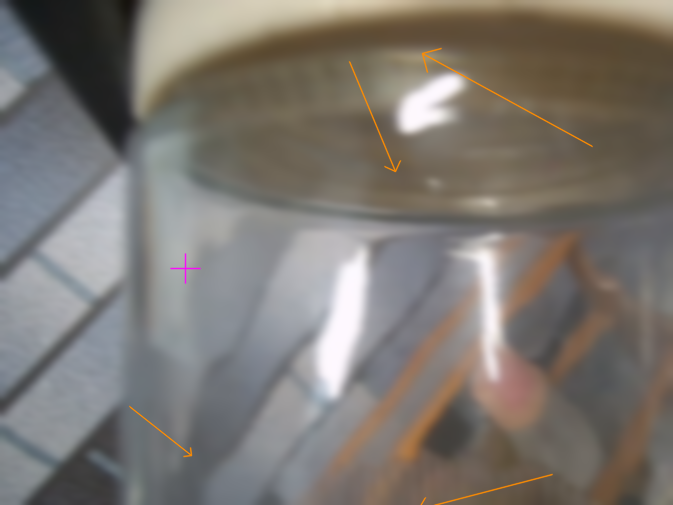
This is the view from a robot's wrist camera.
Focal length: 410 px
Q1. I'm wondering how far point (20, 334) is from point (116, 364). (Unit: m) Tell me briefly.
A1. 0.088 metres

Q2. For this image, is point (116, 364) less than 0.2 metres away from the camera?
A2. no

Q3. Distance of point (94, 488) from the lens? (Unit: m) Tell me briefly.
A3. About 0.522 metres.

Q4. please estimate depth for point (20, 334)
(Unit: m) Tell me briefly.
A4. Estimated at 0.509 metres.

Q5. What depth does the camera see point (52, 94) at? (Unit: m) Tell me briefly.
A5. 0.496 metres, roughly.

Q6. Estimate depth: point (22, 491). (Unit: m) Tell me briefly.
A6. About 0.520 metres.

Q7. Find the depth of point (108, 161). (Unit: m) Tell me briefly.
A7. Looks like 0.504 metres.

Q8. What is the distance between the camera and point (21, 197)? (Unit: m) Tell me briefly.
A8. Estimated at 0.503 metres.

